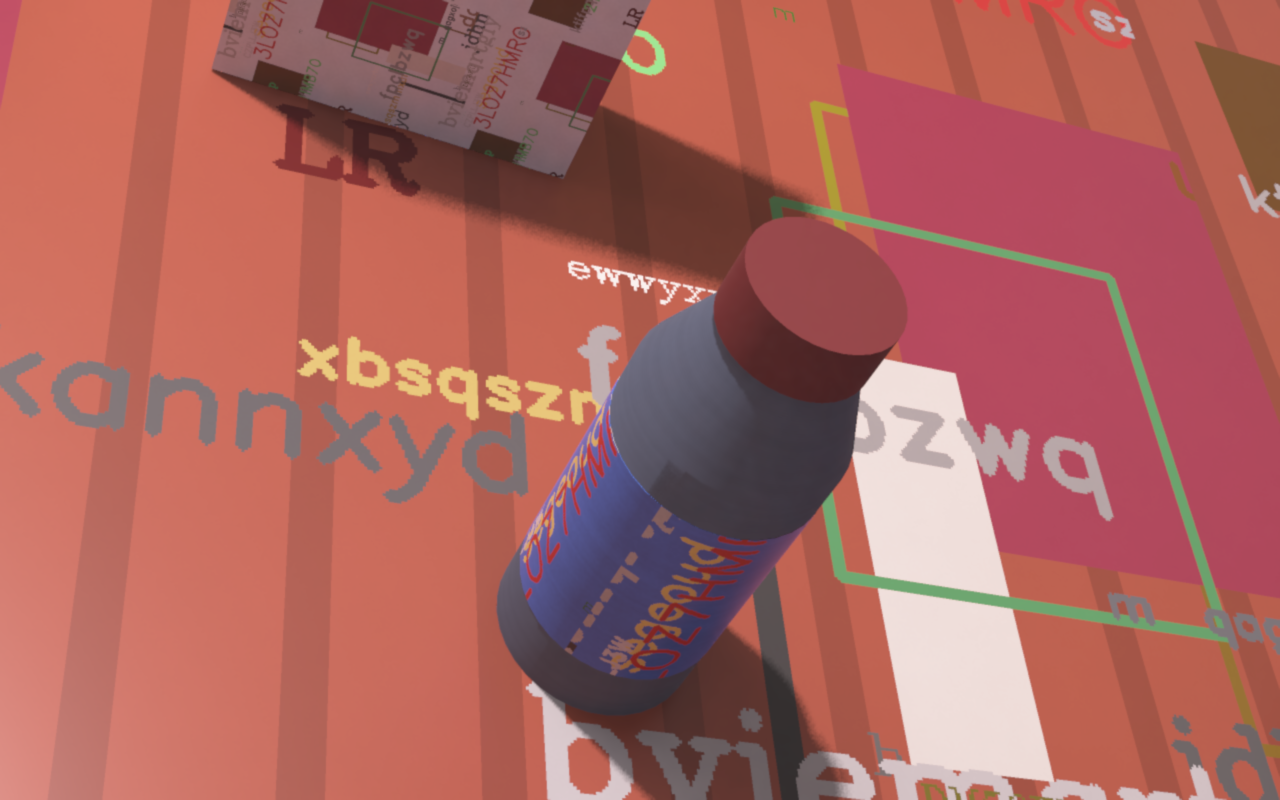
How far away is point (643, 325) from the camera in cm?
44.1

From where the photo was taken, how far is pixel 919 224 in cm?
50.7

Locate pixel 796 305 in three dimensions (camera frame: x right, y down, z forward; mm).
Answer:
(25, -15, 298)

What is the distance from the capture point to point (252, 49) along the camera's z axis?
434 mm

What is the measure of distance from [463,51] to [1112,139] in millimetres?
234

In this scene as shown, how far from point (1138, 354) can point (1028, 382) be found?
0.147 feet

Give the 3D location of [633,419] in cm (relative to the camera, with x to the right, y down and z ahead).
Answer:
(-0.1, 0.3, 31.9)

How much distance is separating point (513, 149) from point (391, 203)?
0.123 feet

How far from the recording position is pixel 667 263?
1.503 ft

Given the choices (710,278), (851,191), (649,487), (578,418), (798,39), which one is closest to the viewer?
(649,487)

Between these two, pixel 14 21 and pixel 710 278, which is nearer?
pixel 14 21

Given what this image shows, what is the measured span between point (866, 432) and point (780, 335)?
15.7 centimetres

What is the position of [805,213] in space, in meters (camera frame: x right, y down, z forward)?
(0.044, -0.050, 0.491)

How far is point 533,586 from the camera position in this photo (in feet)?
1.171

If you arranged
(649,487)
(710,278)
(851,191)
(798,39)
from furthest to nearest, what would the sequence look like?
(798,39), (851,191), (710,278), (649,487)

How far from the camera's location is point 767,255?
30.3 cm

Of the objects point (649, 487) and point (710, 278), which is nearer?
point (649, 487)

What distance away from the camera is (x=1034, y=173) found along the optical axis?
54.3 centimetres

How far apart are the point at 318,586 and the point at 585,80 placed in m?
0.145

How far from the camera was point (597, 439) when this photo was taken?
0.333 metres

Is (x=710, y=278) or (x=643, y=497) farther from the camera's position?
(x=710, y=278)

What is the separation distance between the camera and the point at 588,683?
360 mm

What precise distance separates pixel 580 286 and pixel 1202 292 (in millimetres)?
204
